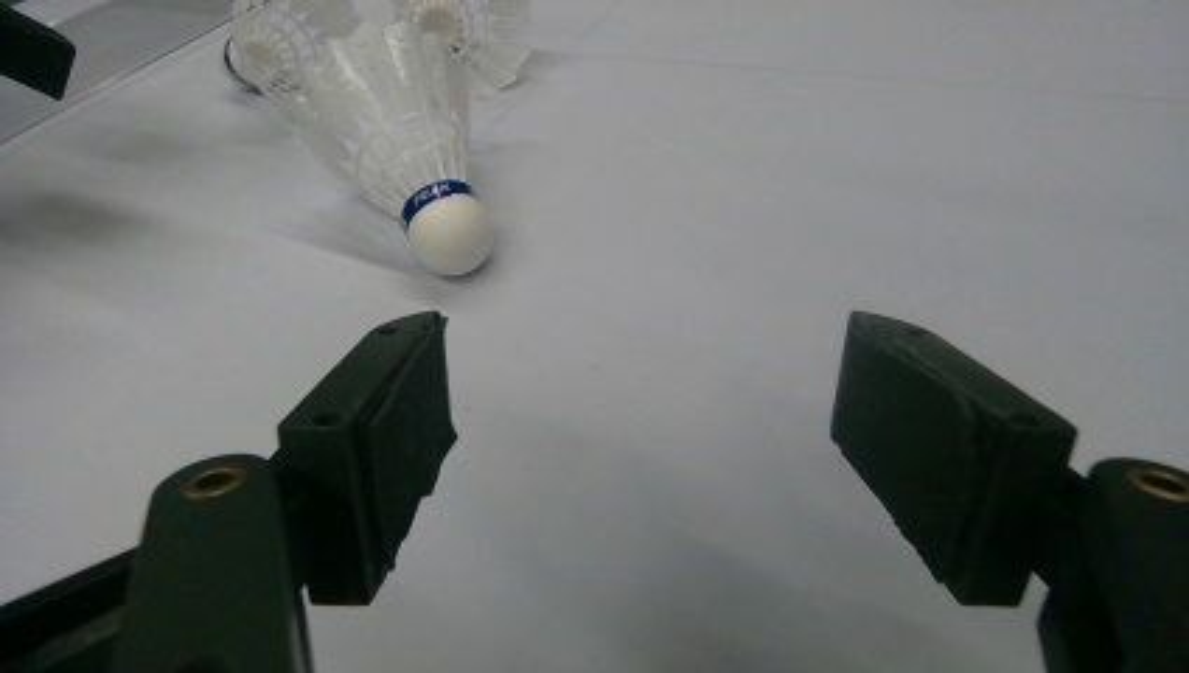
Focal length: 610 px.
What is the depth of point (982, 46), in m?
0.255
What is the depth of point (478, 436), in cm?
15.2
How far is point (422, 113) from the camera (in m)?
0.190
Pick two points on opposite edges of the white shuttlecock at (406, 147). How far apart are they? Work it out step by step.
Actual size ≈ 5.0 cm
Edges: (363, 190), (466, 90)
Apparent size = √((466 - 363)² + (190 - 90)²) = 144 px
